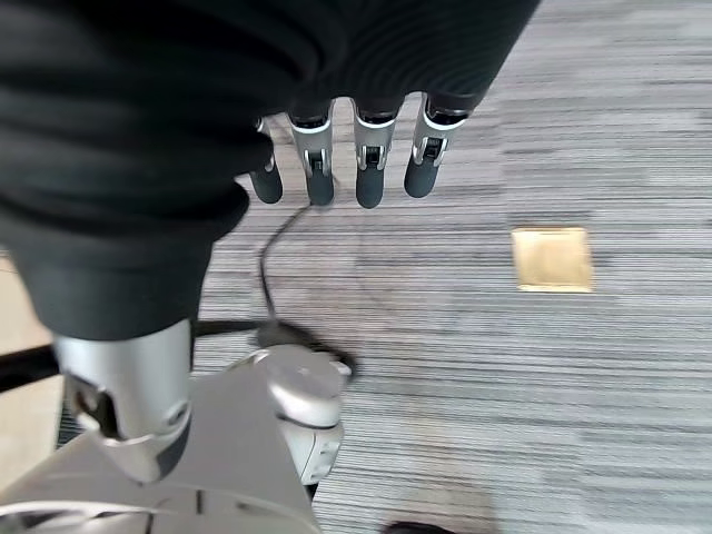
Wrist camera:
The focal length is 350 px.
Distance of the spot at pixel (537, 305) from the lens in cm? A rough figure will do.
55
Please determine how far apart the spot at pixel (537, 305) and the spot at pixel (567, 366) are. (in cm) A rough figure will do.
10
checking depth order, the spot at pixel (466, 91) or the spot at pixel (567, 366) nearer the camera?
spot at pixel (466, 91)
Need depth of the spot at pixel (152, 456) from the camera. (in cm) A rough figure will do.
7
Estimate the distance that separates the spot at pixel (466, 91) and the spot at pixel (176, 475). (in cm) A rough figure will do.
14
